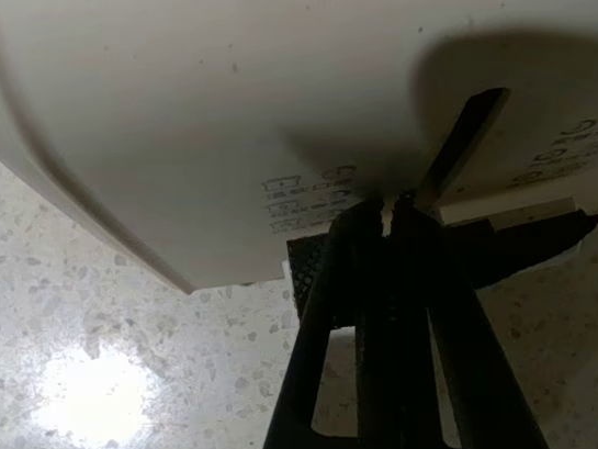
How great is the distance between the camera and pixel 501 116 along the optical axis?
0.310 ft

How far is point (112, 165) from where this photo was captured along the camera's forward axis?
86 mm

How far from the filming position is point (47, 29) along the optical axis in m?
0.07

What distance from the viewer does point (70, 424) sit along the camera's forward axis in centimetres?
21.7

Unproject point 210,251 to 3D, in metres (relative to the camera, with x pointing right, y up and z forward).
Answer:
(-0.017, -0.006, 0.138)

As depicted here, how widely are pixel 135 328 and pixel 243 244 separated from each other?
0.324 ft

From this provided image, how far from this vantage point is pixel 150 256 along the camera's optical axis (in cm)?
13.4

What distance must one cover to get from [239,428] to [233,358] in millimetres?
22

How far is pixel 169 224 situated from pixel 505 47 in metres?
0.06

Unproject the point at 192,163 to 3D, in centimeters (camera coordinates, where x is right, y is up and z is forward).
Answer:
(-1.3, 0.7, 8.9)

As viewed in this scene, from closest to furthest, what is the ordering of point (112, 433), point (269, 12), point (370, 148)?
point (269, 12)
point (370, 148)
point (112, 433)

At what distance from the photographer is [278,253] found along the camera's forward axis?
5.98 inches

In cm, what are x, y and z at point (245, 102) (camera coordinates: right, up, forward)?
(-0.6, 1.3, 7.8)

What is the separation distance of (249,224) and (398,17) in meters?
0.06

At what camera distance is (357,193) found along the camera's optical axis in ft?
0.37

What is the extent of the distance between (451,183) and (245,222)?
0.04 meters

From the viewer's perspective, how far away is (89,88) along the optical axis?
2.93 inches

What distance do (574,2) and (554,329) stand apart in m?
0.17

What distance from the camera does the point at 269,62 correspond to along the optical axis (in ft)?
0.24

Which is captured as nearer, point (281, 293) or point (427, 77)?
point (427, 77)

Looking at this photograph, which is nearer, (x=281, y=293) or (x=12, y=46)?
(x=12, y=46)

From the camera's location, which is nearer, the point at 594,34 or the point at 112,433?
the point at 594,34

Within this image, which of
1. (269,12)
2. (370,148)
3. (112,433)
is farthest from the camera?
(112,433)
